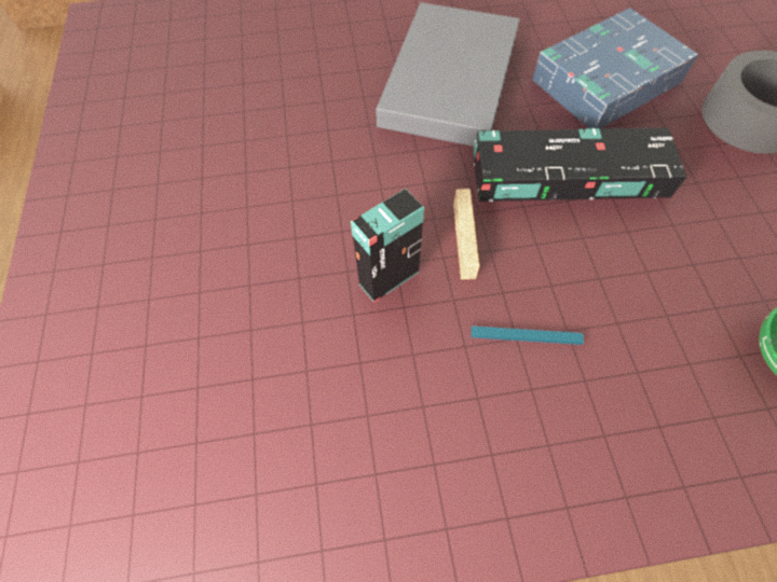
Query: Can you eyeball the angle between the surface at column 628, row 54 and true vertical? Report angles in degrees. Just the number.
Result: 90
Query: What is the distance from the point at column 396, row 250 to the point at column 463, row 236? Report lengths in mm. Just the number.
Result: 84
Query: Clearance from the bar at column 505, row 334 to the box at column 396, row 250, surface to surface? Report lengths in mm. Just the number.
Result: 74
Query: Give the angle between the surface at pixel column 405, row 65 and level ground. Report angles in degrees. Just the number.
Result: 0
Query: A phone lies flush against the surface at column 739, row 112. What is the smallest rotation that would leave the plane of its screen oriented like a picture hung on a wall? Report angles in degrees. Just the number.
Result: 0
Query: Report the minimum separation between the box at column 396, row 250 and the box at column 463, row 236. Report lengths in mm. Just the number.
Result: 40
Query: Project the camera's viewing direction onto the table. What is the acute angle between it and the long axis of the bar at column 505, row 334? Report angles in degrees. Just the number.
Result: 84
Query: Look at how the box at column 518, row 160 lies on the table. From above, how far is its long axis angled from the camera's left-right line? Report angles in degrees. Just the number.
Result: 1
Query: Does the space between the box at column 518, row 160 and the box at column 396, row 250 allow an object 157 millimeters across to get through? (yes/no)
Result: no
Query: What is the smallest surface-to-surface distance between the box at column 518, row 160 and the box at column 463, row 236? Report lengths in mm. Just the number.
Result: 13
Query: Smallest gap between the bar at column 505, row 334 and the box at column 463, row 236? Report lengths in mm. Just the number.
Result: 51
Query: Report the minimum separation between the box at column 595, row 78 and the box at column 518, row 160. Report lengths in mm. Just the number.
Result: 28
